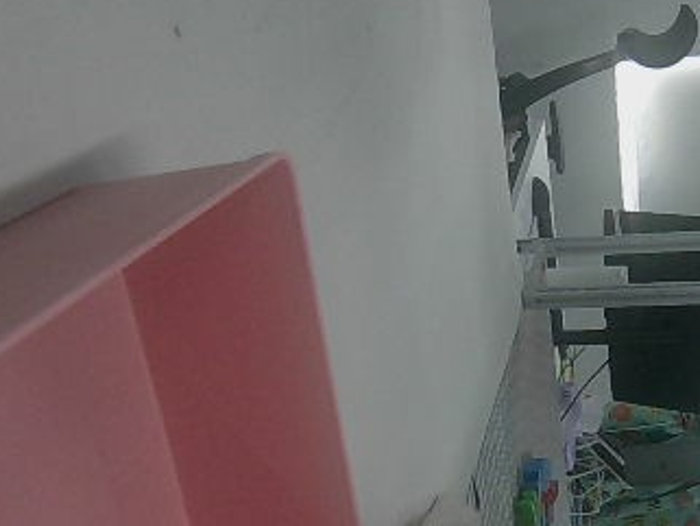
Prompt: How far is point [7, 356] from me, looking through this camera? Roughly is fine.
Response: 45cm

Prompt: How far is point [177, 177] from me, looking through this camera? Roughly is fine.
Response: 48cm

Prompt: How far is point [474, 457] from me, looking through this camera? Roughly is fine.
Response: 130cm

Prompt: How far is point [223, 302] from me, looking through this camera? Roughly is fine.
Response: 52cm

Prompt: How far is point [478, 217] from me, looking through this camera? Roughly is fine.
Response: 140cm

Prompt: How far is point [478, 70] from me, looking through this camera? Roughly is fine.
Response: 144cm

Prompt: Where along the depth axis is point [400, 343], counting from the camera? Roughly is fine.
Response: 101cm

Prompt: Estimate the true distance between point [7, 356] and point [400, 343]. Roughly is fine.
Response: 59cm

